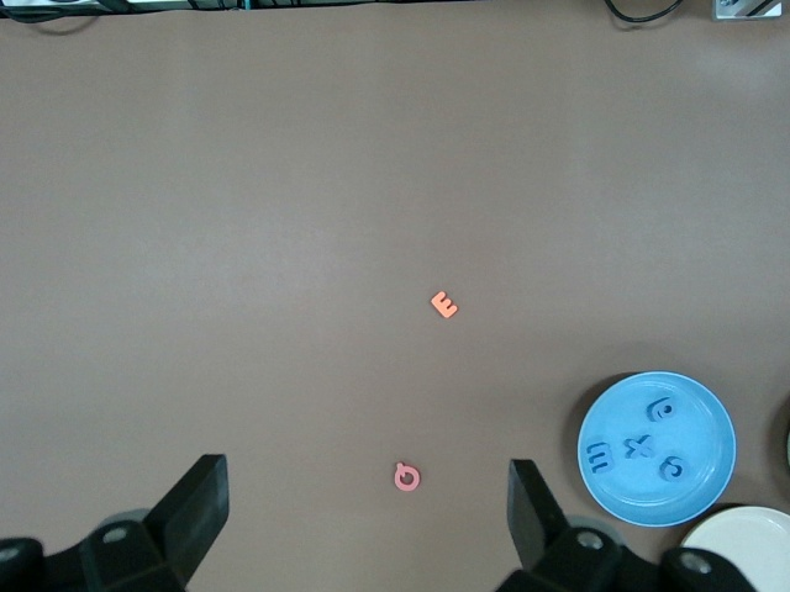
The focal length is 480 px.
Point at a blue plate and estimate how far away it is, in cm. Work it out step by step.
Pixel: (657, 437)
Endpoints: (578, 448), (735, 448)
Apparent span = 735 − 578 = 157 px
Real span ≈ 19.4 cm
Distance from the camera = focal length × real span ÷ apparent span = 480 × 19.4 ÷ 157 = 59.3 cm
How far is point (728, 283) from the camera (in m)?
0.618
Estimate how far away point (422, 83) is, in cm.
61.9
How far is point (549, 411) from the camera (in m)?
0.626
